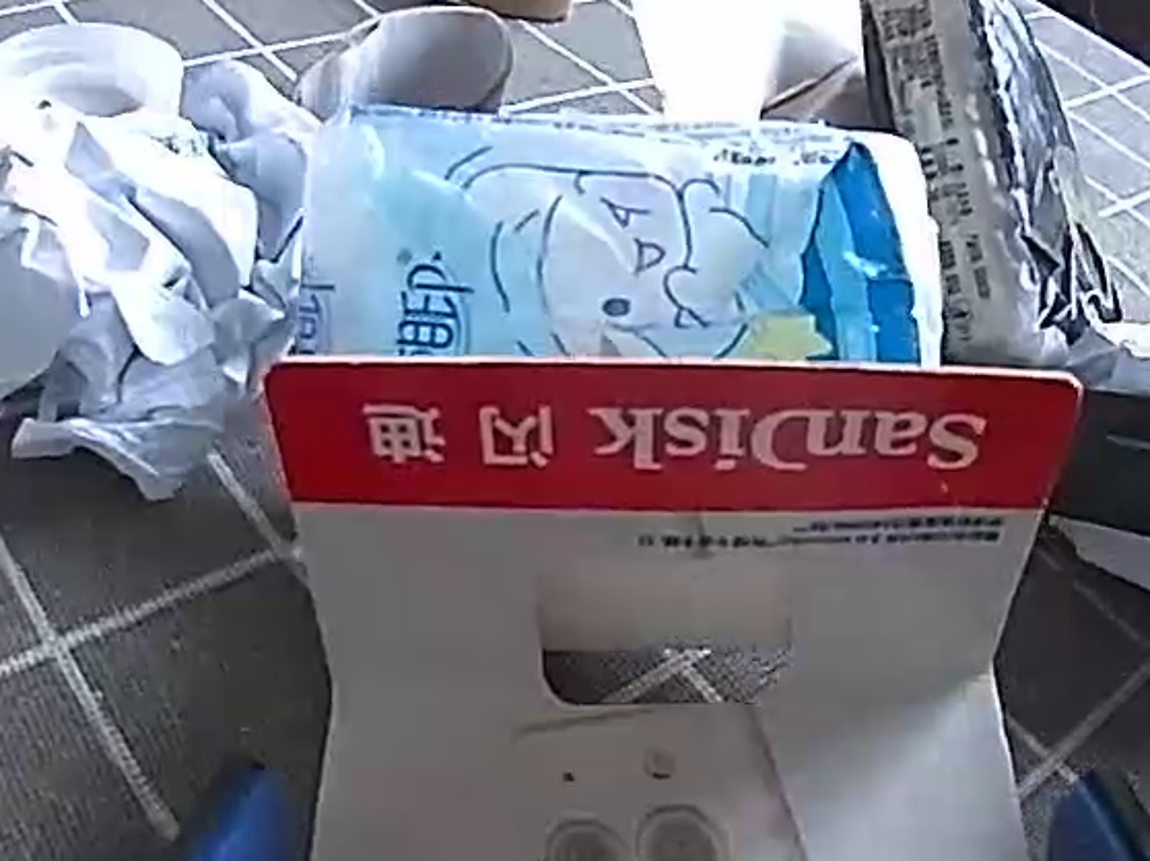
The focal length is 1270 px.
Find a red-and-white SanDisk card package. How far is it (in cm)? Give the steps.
Pixel: (670, 614)
Edges: (326, 655), (993, 673)
Size in the image = sqrt((993 - 326)**2 + (673 - 655)**2) = 667 px
Physical size ~ 7.2 cm
Distance = focal length * physical size / size in the image = 1270 * 7.2 / 667 = 13.7 cm
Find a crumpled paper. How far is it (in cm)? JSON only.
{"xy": [83, 305], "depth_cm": 13.6}
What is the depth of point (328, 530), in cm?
11.9
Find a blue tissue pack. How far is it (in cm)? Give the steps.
Pixel: (609, 244)
Edges: (298, 224), (922, 232)
Size in the image = sqrt((922 - 298)**2 + (232 - 224)**2) = 624 px
Physical size ~ 7.1 cm
Distance = focal length * physical size / size in the image = 1270 * 7.1 / 624 = 14.5 cm
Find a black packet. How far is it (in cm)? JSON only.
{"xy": [1000, 161], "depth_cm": 18.6}
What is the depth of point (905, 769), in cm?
13.0
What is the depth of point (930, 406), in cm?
11.1
